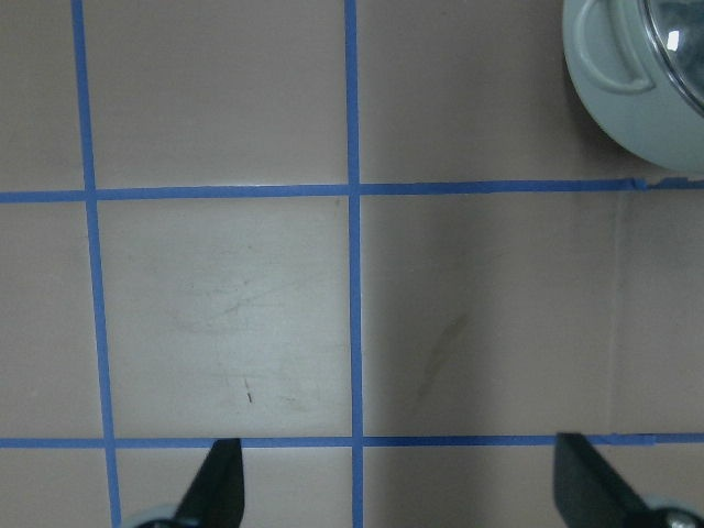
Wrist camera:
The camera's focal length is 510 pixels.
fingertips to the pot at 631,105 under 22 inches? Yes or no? Yes
